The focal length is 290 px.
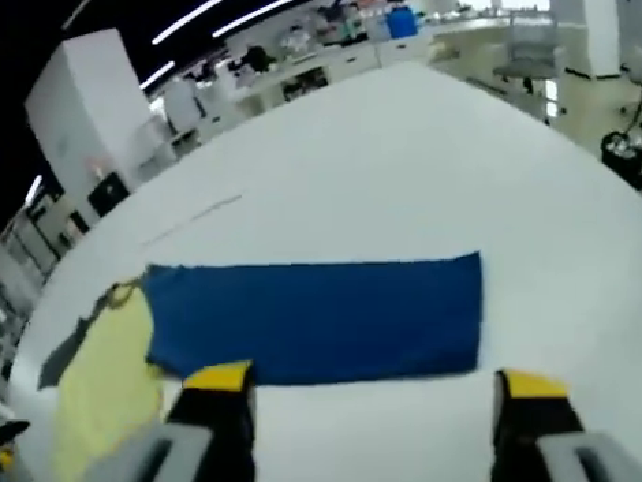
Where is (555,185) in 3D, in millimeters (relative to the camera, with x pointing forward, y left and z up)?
(200, -217, 53)

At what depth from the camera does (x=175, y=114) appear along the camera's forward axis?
2.117m

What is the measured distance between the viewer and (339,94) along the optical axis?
73.1 cm

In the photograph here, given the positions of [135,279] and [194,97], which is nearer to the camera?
[135,279]

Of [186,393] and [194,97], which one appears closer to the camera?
[186,393]

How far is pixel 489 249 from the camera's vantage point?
0.624 ft

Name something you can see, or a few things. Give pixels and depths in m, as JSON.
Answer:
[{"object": "chair", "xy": [530, 56], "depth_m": 1.520}, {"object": "blue sleeve", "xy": [316, 316], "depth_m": 0.216}]

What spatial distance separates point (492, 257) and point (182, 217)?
0.521 meters

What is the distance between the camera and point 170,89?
6.494ft

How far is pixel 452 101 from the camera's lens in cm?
42.2

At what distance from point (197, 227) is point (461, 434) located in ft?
1.489

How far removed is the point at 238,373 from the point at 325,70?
2324 millimetres

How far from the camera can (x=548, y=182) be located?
206 millimetres

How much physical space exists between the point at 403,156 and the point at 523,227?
19.1 centimetres

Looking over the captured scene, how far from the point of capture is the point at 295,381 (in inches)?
7.17

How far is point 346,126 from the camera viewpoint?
19.77 inches

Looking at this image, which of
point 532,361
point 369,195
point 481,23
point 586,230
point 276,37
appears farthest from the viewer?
point 276,37

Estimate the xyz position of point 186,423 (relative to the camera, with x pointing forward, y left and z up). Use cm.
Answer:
(6.7, 4.3, -5.4)
